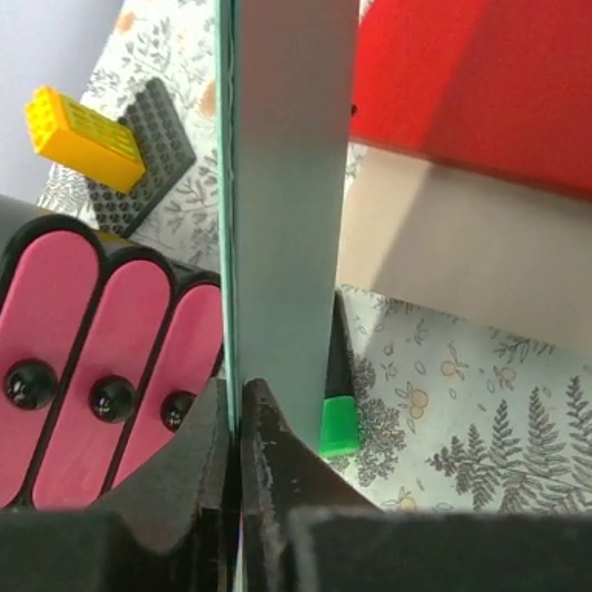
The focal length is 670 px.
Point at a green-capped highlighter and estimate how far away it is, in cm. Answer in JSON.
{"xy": [341, 440], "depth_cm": 39.2}
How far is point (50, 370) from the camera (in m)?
0.39
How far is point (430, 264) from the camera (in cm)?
39.4
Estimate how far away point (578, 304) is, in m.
0.33
